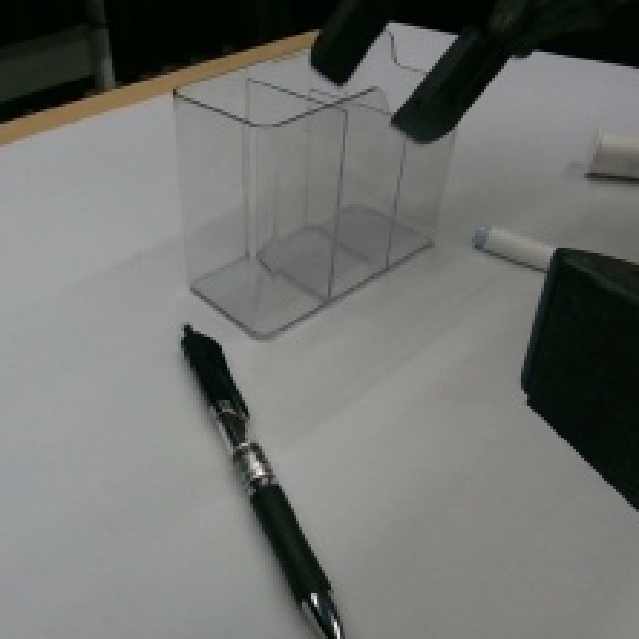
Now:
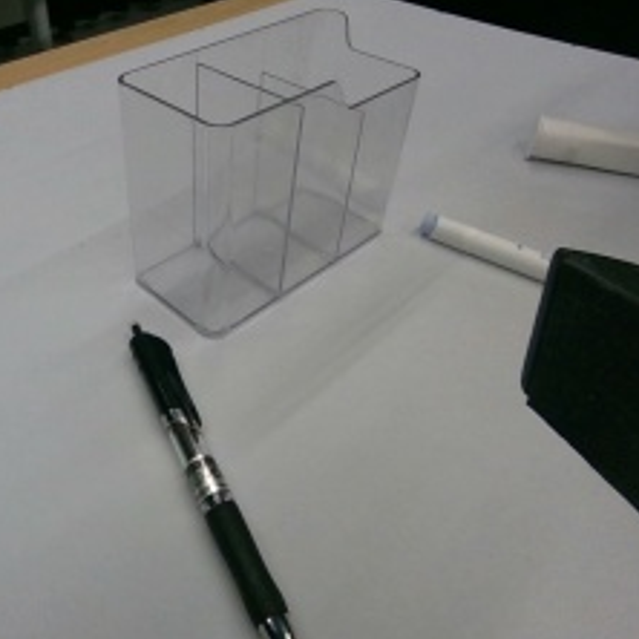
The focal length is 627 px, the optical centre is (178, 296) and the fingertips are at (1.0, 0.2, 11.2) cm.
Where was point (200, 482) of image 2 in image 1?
[245, 467]
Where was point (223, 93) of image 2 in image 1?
[272, 102]
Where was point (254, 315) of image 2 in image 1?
[304, 319]
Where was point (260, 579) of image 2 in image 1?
[303, 557]
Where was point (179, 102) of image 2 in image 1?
[230, 108]
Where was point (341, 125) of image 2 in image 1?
[385, 134]
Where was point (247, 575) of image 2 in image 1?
[291, 553]
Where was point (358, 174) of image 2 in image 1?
[404, 187]
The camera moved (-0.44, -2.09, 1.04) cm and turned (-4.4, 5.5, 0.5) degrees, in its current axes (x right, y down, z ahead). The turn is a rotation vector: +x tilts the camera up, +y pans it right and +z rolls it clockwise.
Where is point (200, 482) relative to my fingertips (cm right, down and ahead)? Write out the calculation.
Match in image 1: (245, 467)
Lens distortion: small
With the camera's turn undone = (245, 467) rotated by (4.4, -5.5, -0.5) degrees = (185, 415)
Parallax in y = 415 − 482 = -67 px
Pixels from centre = 415 − 296 = 119 px
Depth = (focal length × move down − pixels from centre × move ahead) ÷ parallax = (627 × (-2.09) − 119 × 1.04) ÷ (-67) = (-1310.43 − 123.76) ÷ (-67) = -1434.19 ÷ (-67) = 21.4 cm
Right of the camera = (x − centre x) × depth ÷ focal length = (200 − 178) × 21.4 ÷ 627 = 0.8 cm
Down from the camera = (y − centre y) × depth ÷ focal length = (482 − 296) × 21.4 ÷ 627 = 6.3 cm
From the fingertips = (right, down, depth) − fingertips = (0.8, 6.3, 21.4) − (1.0, 0.2, 11.2) = (-0.2, 6.1, 10.2) cm
Would closing now pinch that exact spot? no
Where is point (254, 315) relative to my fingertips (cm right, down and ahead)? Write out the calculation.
Match in image 1: (304, 319)
Lens distortion: small
With the camera's turn undone = (304, 319) rotated by (4.4, -5.5, -0.5) degrees = (242, 270)
Parallax in y = 270 − 315 = -45 px
Pixels from centre = 270 − 296 = -26 px
Depth = (focal length × move down − pixels from centre × move ahead) ÷ parallax = (627 × (-2.09) − (-26) × 1.04) ÷ (-45) = (-1310.43 − (-27.04)) ÷ (-45) = -1283.39 ÷ (-45) = 28.5 cm
Right of the camera = (x − centre x) × depth ÷ focal length = (254 − 178) × 28.5 ÷ 627 = 3.5 cm
Down from the camera = (y − centre y) × depth ÷ focal length = (315 − 296) × 28.5 ÷ 627 = 0.9 cm
From the fingertips = (right, down, depth) − fingertips = (3.5, 0.9, 28.5) − (1.0, 0.2, 11.2) = (2.5, 0.7, 17.3) cm
Would closing now pinch that exact spot? no
